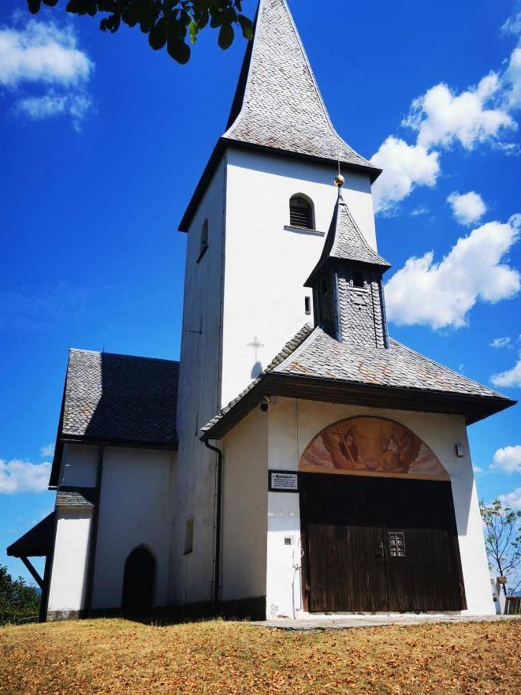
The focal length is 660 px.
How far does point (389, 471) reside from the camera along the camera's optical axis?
540 inches

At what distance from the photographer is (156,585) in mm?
20040

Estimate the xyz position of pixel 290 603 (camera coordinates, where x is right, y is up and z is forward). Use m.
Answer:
(0.55, -4.65, 12.17)

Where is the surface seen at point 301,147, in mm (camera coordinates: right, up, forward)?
(1297, 6310, 20443)

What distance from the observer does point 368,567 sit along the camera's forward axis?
42.4 ft

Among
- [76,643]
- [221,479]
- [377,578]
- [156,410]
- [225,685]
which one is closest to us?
[225,685]

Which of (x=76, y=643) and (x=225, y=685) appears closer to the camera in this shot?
(x=225, y=685)

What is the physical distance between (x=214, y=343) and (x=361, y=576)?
7.62 meters

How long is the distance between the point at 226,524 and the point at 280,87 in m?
15.8

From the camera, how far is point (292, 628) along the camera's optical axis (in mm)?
9757

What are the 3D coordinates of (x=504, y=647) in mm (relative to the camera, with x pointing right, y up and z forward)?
(3041, -3732, 8273)

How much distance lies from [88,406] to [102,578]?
5.64 metres

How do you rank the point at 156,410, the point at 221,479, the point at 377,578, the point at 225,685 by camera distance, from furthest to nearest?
the point at 156,410 > the point at 221,479 > the point at 377,578 > the point at 225,685

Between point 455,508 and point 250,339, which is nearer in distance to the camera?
point 455,508

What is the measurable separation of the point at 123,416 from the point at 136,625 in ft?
29.6

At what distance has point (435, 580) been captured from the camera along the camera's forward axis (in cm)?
1338

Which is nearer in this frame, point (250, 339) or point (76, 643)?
point (76, 643)

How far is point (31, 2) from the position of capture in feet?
12.8

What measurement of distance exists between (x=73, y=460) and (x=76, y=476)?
0.51 meters

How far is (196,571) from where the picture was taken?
17059 mm

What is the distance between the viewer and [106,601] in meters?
19.3

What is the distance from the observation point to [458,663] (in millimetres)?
7520

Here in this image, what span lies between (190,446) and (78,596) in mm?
5151
